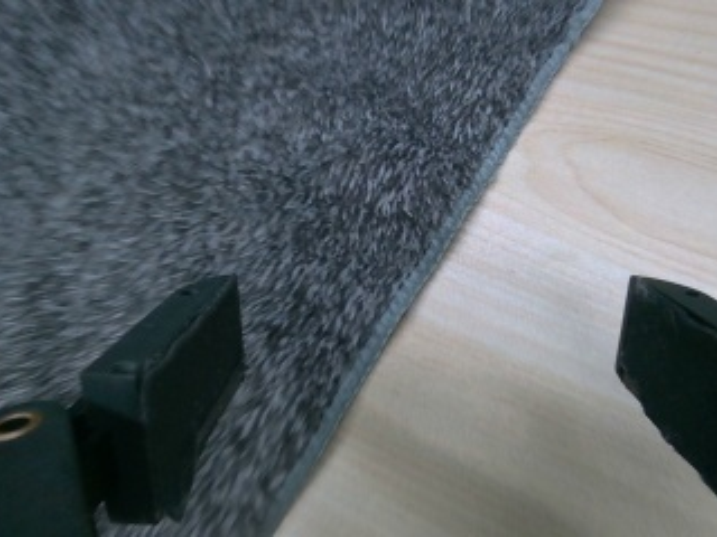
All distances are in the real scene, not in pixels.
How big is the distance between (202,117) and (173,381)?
134mm

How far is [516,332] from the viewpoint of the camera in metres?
0.129

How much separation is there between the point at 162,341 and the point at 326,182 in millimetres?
94

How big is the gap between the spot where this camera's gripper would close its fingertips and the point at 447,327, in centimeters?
2.5

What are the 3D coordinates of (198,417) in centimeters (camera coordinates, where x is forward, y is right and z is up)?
(7.7, -2.5, -2.3)

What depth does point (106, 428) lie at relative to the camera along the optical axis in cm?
6.4

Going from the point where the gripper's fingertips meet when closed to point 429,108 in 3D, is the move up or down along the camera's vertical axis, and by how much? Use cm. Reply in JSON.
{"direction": "up", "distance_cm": 6.0}

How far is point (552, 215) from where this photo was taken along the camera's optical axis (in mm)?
141

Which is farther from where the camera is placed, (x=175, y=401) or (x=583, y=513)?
(x=583, y=513)

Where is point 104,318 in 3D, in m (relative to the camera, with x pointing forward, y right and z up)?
(0.141, -0.072, -0.014)

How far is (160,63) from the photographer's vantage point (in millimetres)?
195

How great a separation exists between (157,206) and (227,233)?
0.031 m

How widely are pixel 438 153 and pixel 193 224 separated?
0.266 ft

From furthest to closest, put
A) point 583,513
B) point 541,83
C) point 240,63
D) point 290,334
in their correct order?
point 240,63, point 541,83, point 290,334, point 583,513

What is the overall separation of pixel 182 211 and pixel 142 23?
0.329ft

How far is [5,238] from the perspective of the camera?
0.560 feet

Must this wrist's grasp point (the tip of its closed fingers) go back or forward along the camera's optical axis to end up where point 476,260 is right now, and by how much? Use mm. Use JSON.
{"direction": "forward", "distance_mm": 28}

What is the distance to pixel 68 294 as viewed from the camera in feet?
0.495

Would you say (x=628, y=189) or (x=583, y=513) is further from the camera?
(x=628, y=189)

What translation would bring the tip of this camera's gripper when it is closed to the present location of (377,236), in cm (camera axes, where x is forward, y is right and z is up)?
(3.4, -1.0, 1.6)

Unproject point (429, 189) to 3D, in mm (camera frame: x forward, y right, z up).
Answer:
(150, 22, 25)

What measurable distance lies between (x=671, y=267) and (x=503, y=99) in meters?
0.075

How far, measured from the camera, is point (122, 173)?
175 mm

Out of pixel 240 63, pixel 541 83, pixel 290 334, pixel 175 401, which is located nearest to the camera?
pixel 175 401

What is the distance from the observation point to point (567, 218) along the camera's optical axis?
0.459 feet

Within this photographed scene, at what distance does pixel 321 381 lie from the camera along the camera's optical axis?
130 millimetres

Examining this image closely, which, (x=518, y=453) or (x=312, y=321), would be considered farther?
(x=312, y=321)
